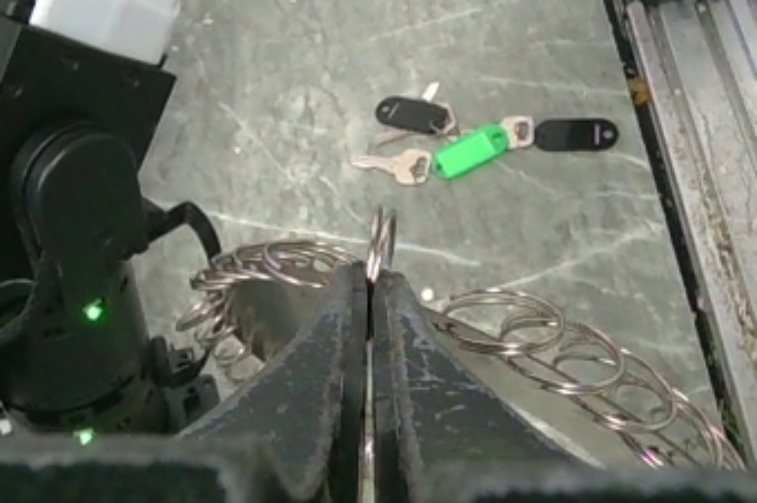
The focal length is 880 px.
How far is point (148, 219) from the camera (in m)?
0.283
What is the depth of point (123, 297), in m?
0.277
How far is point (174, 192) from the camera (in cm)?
56.9
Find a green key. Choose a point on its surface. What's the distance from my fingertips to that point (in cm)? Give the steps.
Where the fingertips would meet: at (392, 297), depth ~ 14.9 cm
Green key: at (470, 152), depth ~ 52.0 cm
Forward = object depth - fingertip depth = 52.0 - 14.9 = 37.1 cm
Right of the fingertips ~ 5.0 cm
Down from the fingertips ~ -4.0 cm
Distance = sqrt(forward**2 + right**2 + down**2) = sqrt(37.1**2 + 5.0**2 + (-4.0)**2) = 37.6 cm
